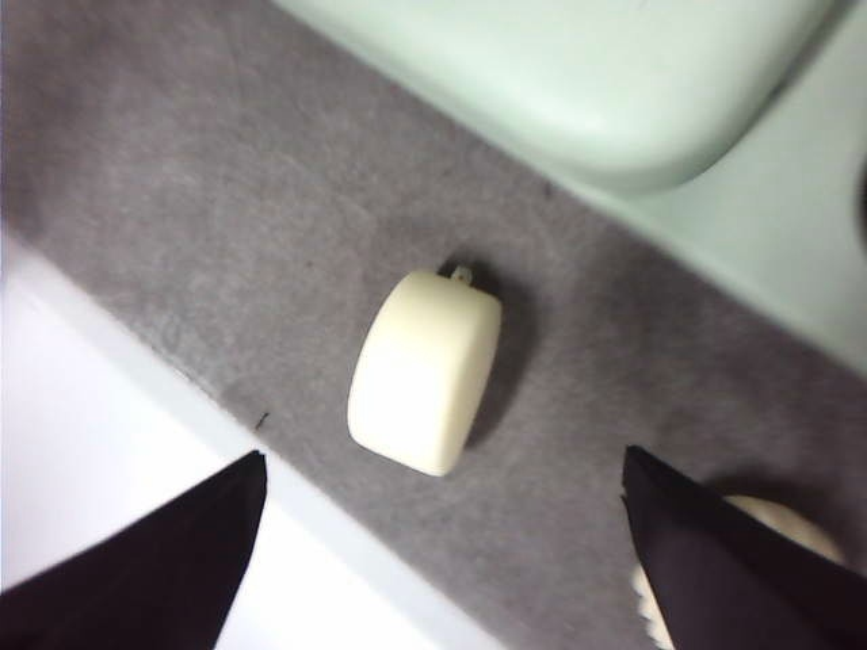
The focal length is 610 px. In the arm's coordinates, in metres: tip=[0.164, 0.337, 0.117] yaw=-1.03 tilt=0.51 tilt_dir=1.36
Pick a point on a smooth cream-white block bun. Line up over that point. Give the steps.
Smooth cream-white block bun: at (423, 370)
Going straight down, the gripper lands at: (548, 402)
Offset right in the picture ≈ -0.028 m
Offset up in the picture ≈ 0.013 m
Picture right, in the arm's axes = (cos(yaw), sin(yaw)) = (cos(-1.03), sin(-1.03)) = (0.515, -0.857)
Picture up, in the arm's axes = (-sin(yaw), cos(yaw)) = (0.857, 0.515)
Move = offset right × picture right + offset up × picture up = -0.028 × (0.515, -0.857) + 0.013 × (0.857, 0.515) = (-0.003, 0.031) m
Target = tip + move = (0.164, 0.337) + (-0.003, 0.031) = (0.161, 0.368) m
Length of the move = √((-0.003)² + 0.031²) = 0.031 m
Lined up to begin with (within 0.02 m)? 0.031 ≥ 0.02, so no
